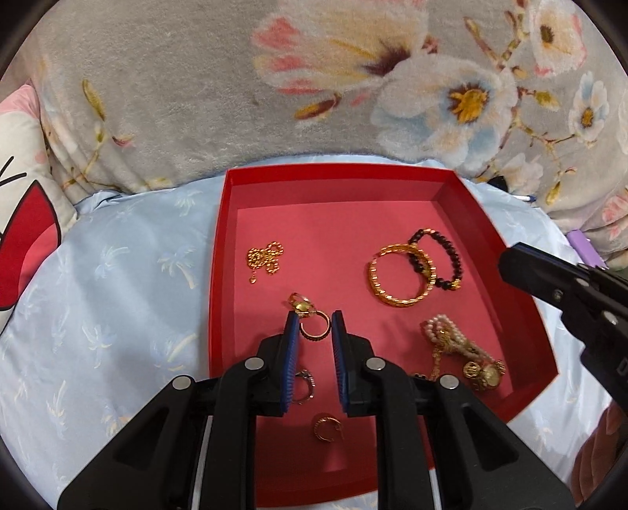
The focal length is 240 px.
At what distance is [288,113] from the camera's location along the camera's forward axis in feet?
0.79

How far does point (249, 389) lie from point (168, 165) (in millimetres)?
314

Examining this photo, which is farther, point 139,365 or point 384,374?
point 139,365

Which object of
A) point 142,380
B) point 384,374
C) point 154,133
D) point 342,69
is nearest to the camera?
point 384,374

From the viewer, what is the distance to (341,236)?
0.719 feet

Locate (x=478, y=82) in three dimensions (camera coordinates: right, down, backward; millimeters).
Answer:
(203, -213, -187)

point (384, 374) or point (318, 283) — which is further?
point (318, 283)

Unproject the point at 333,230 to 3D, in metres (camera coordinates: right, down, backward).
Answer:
(0.018, -0.023, -0.223)

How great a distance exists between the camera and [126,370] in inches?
5.03

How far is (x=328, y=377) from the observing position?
14.7 cm

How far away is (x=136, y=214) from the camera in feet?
0.75

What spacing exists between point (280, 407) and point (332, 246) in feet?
0.52

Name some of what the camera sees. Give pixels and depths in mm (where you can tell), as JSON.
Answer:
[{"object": "cartoon pillow", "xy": [23, 235]}, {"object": "bunched gold bead chain", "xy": [266, 257]}, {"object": "open gold hoop", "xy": [326, 427]}, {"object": "grey flowered blanket", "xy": [176, 97], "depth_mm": 196}, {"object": "gold ring", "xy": [314, 328]}, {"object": "gold pendant", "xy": [300, 305], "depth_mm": 174}]

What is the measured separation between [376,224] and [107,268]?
0.28 metres

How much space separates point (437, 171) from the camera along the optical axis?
0.23 metres

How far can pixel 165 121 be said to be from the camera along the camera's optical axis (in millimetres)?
216

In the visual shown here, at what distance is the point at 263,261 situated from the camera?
196 mm

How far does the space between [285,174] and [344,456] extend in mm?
227
